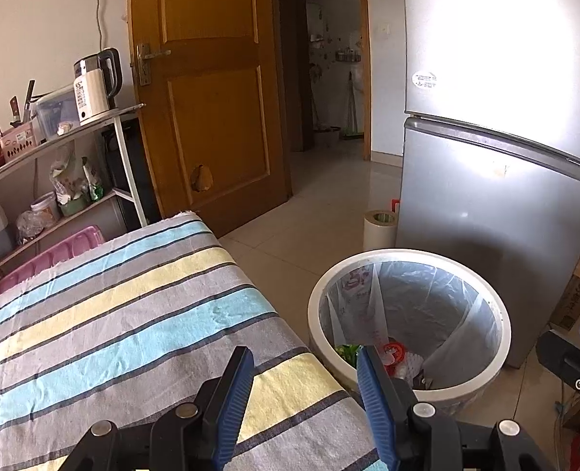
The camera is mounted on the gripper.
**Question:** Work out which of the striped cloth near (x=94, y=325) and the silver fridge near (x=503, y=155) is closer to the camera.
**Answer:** The striped cloth is nearer.

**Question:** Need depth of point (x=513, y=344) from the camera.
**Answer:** Point (x=513, y=344) sits about 23.6 inches away.

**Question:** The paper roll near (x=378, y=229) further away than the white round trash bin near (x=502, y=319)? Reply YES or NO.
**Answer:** YES

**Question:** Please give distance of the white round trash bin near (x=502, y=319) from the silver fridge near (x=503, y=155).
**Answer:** Roughly 15.3 inches.

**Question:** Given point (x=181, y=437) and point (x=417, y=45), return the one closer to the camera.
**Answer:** Point (x=181, y=437), it seems.

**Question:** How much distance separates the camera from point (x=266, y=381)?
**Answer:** About 7.8 inches from the camera.

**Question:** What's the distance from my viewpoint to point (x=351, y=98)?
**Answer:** The camera is 138.1 inches from point (x=351, y=98).

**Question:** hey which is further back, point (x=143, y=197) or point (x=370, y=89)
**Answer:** Point (x=370, y=89) lies farther out.

